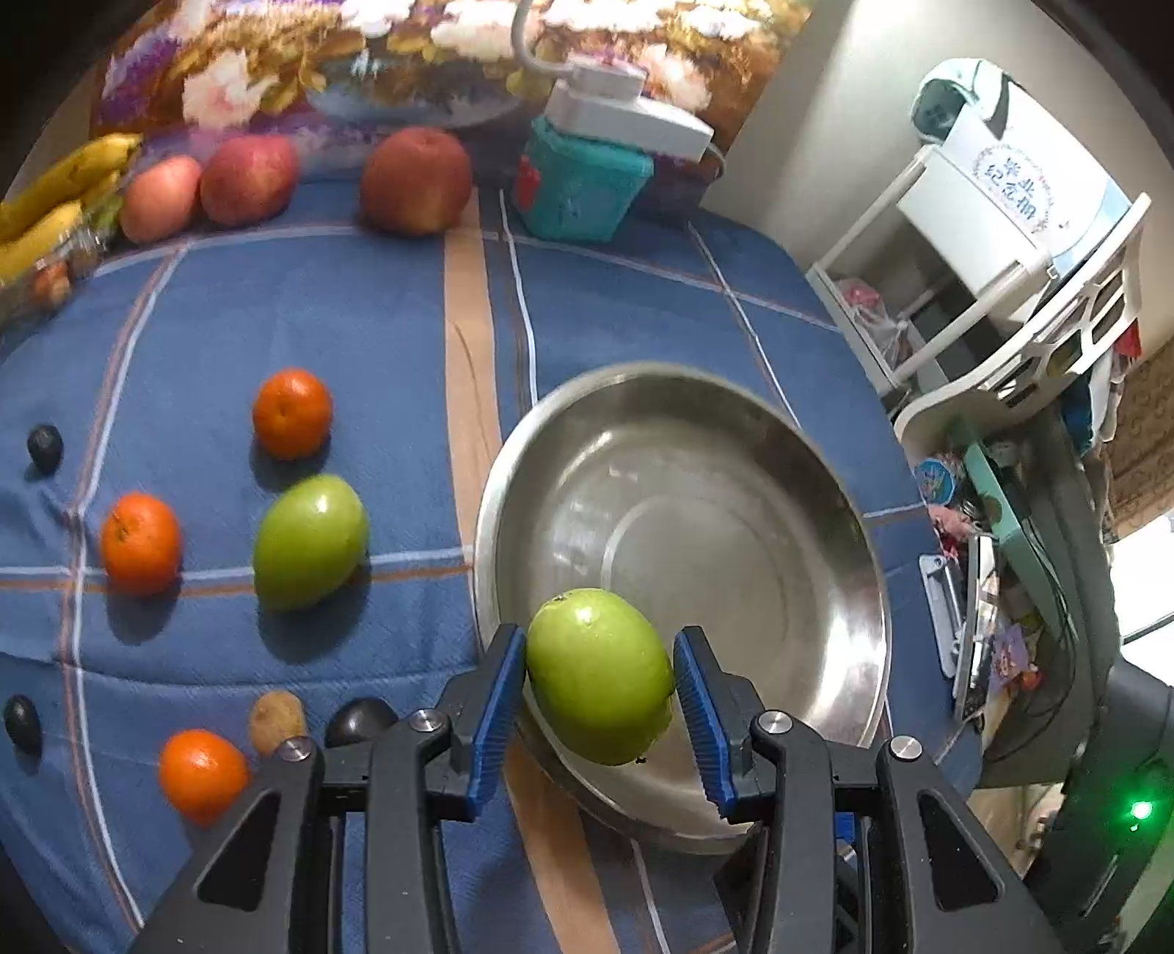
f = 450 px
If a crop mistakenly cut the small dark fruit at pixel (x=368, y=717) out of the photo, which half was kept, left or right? right
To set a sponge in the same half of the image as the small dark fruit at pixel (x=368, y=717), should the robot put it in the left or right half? left
